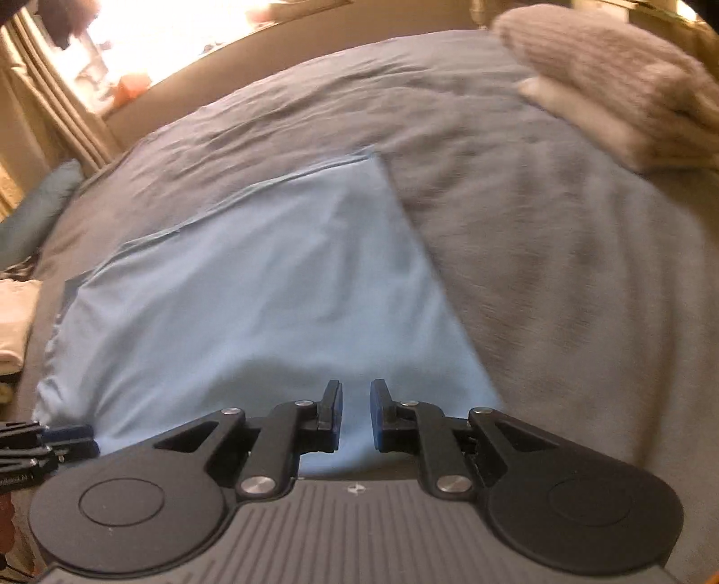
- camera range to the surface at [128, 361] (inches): 9.8
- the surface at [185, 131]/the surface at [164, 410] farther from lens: surface at [185, 131]
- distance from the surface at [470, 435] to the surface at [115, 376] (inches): 12.0
